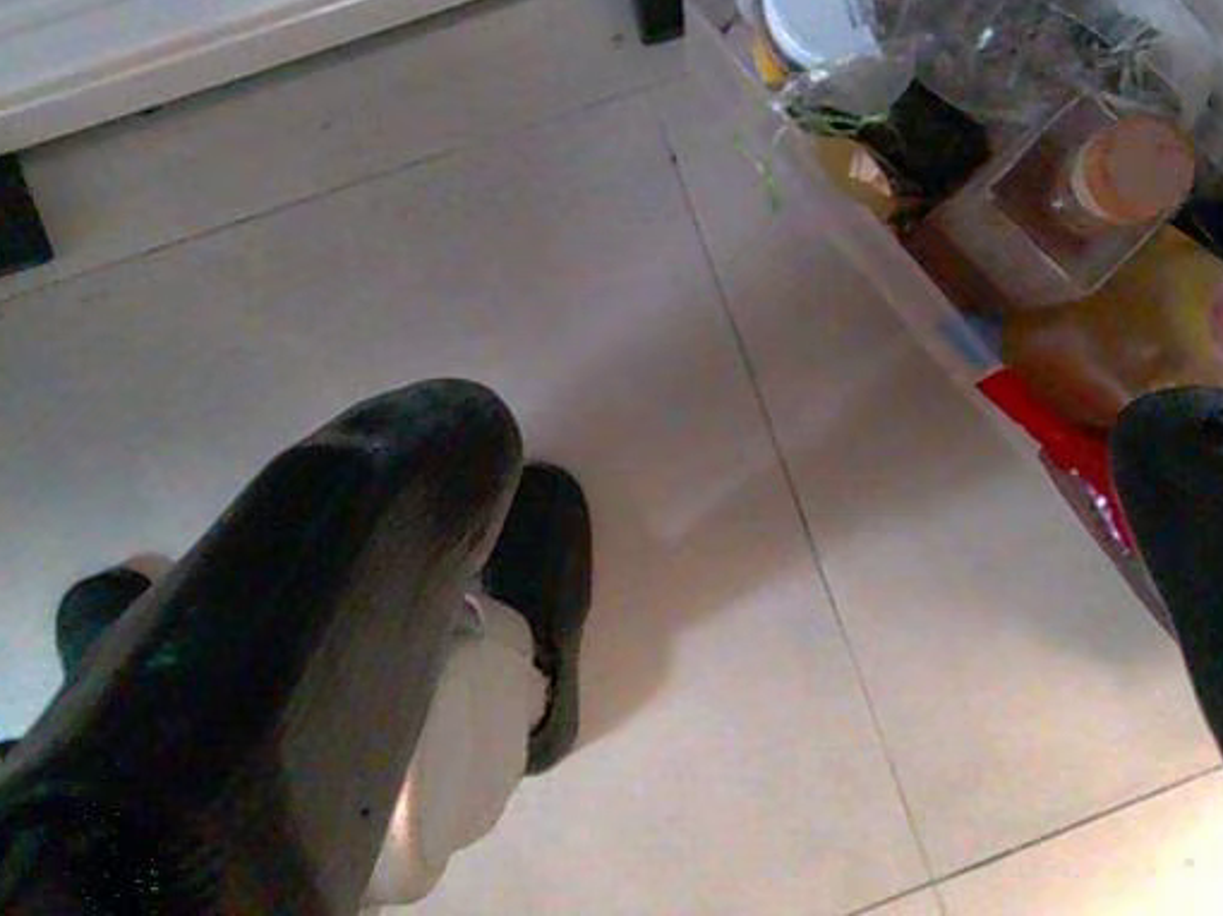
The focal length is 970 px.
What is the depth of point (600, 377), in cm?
65.3
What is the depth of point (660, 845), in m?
0.637
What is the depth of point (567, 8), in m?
0.649
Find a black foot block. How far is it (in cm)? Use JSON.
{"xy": [5, 233], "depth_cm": 62.2}
